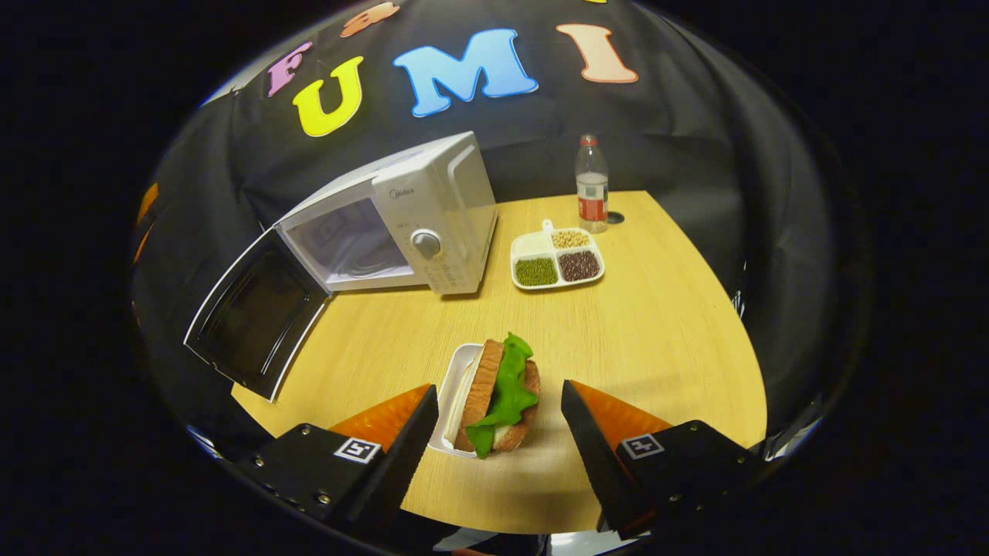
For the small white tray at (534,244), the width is 16 centimetres.
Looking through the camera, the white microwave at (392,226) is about 32 centimetres away.
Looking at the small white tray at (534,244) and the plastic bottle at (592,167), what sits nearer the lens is the plastic bottle.
